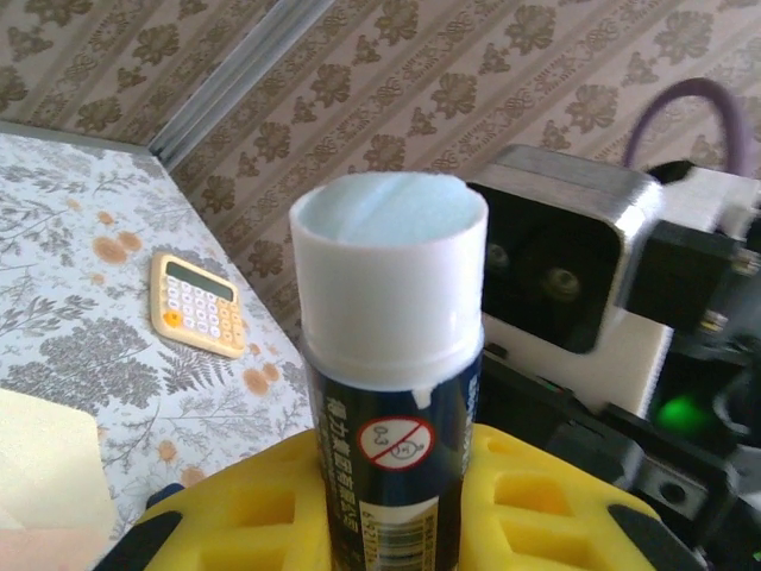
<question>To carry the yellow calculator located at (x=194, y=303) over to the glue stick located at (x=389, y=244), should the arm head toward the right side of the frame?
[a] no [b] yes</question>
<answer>b</answer>
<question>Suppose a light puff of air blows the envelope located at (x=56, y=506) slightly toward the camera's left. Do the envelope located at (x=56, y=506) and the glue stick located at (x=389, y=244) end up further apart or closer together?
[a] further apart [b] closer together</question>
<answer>a</answer>
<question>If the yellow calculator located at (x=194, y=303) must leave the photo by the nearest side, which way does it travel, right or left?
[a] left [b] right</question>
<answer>a</answer>
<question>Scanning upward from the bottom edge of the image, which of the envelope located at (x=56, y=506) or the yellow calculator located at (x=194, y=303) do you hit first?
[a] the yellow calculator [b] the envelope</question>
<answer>b</answer>
